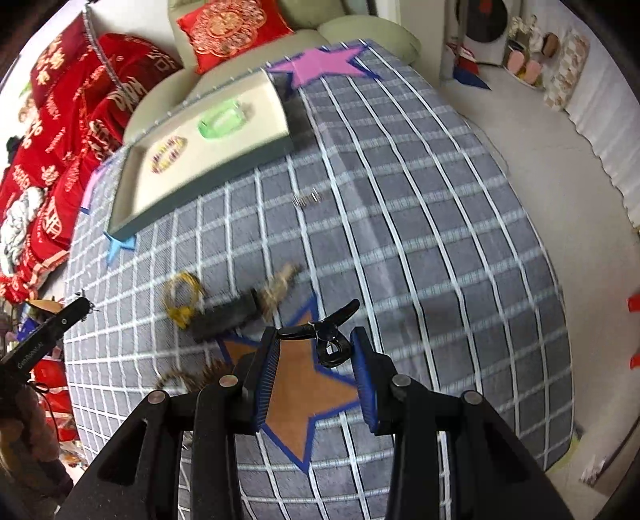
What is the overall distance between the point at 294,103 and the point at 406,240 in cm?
25.1

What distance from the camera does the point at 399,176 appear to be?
0.736ft

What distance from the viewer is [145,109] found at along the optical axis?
0.55 meters

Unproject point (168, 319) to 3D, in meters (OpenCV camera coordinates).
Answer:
(-0.161, 0.052, 0.235)

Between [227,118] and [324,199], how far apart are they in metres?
0.23

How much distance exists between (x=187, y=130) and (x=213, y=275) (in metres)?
0.28

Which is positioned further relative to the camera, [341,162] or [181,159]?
[181,159]

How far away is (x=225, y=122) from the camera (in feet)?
1.00

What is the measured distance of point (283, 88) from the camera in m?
0.31

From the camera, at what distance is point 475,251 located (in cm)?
19.0

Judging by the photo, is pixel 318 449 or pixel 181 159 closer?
pixel 318 449

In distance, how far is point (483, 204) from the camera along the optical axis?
0.20 metres

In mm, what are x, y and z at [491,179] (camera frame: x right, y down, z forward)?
(192, -102, 201)

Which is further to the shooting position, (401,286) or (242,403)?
(401,286)

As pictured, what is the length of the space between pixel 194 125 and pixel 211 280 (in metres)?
0.29

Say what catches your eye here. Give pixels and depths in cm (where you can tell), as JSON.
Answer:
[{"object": "yellow cord bracelet", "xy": [183, 298]}, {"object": "black hair clip", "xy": [326, 334], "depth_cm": 12.2}, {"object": "shallow cream tray", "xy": [132, 223], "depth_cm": 26.3}, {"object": "black block", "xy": [224, 317], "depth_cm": 21.9}, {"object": "green bangle", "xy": [221, 119]}]

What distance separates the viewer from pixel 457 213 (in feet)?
0.67

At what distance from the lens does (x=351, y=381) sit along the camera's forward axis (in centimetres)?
18.4
